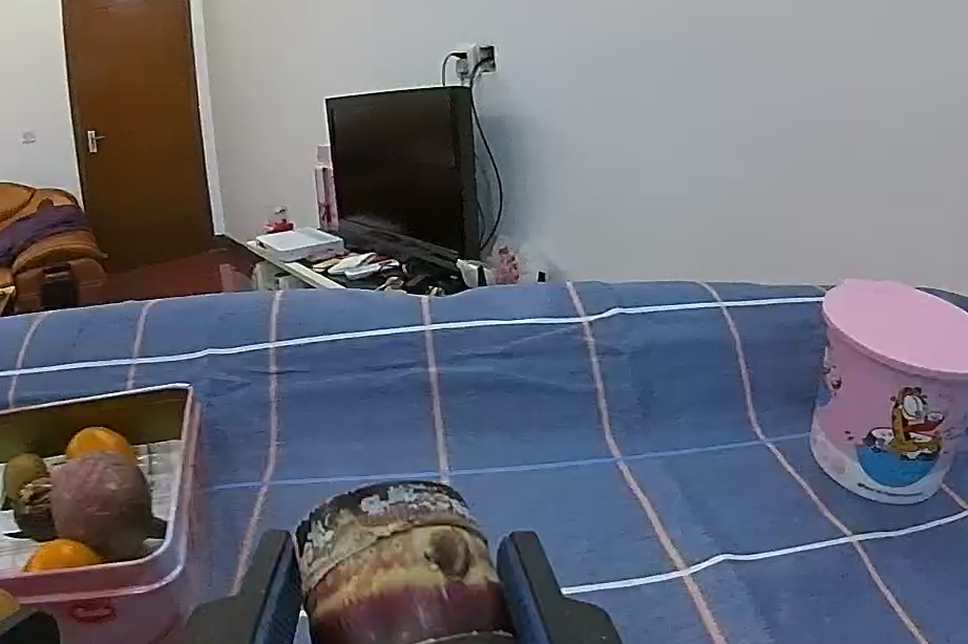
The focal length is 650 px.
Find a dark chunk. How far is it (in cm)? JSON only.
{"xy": [408, 599], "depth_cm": 9.3}
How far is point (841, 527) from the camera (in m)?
0.239
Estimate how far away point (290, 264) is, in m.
2.067
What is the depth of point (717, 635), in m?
0.198
